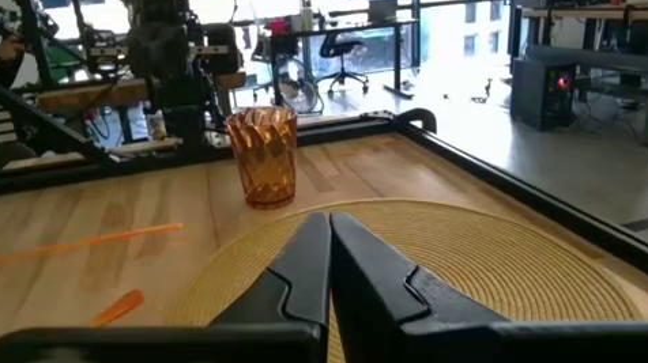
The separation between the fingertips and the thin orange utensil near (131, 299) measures 35 centimeters.
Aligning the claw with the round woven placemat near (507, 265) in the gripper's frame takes 18 centimeters right and 17 centimeters down.
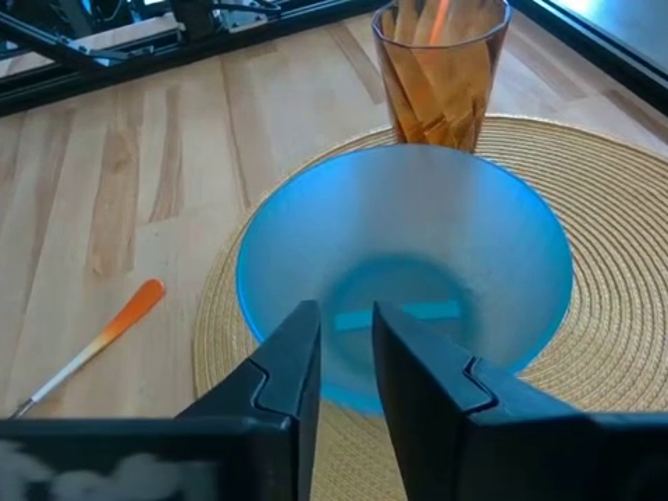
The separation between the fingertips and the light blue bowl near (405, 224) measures 21 centimeters.
